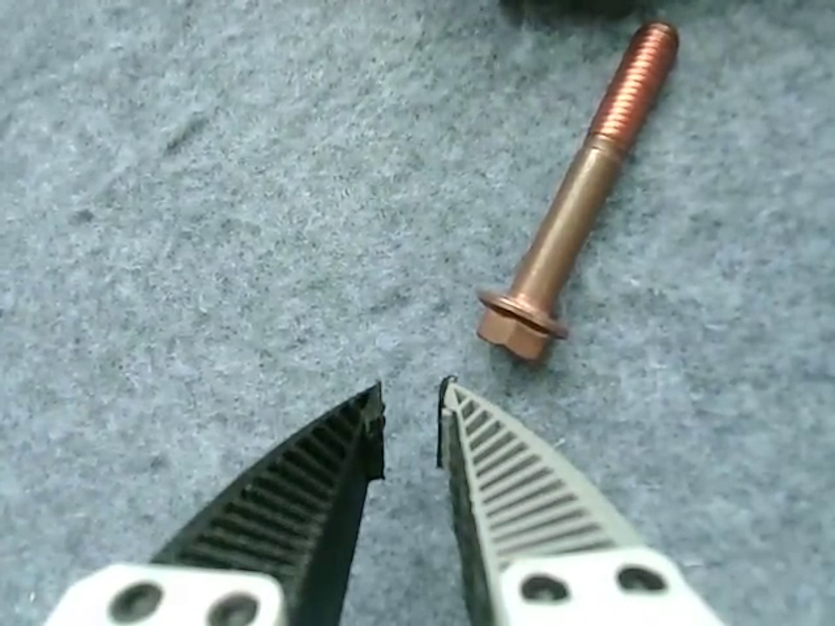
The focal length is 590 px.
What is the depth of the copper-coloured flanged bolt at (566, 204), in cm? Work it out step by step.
True span ≈ 7.2 cm
Opposite edges: (509, 348), (634, 34)
Span in the image = √((634 − 509)² + (348 − 34)²) = 338 px
Depth = focal length × true span / span in the image = 590 × 7.2 / 338 = 12.6 cm
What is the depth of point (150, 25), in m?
0.163
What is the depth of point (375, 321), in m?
0.143
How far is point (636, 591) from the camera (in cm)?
7.5
